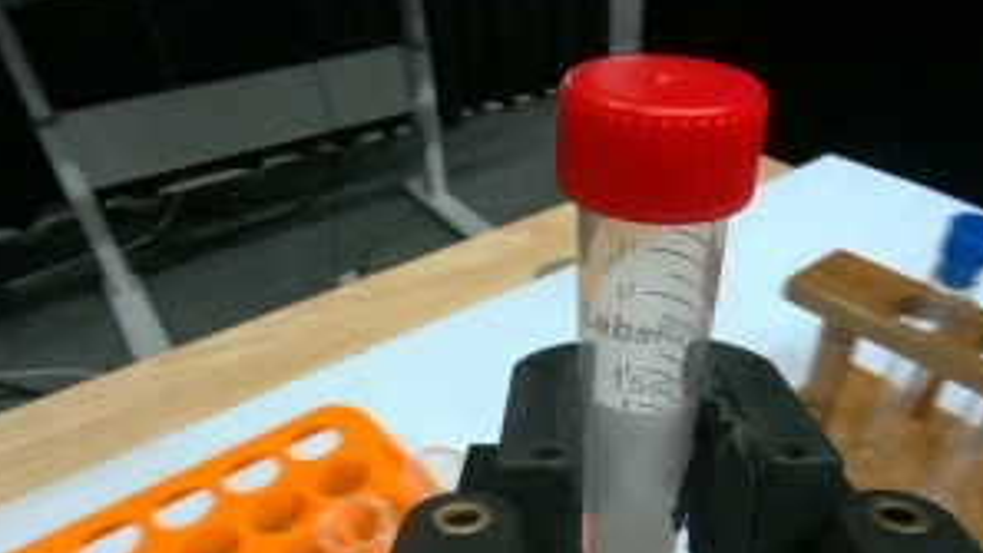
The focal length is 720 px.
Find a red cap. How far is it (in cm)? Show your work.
Pixel: (660, 140)
Endpoints: (557, 140), (759, 140)
Apparent span = 759 - 557 = 202 px
Real span ≈ 2.0 cm
Depth = focal length × real span / apparent span = 720 × 2.0 / 202 = 7.1 cm
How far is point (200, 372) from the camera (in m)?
0.39
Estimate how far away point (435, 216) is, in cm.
183.6
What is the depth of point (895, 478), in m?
0.28
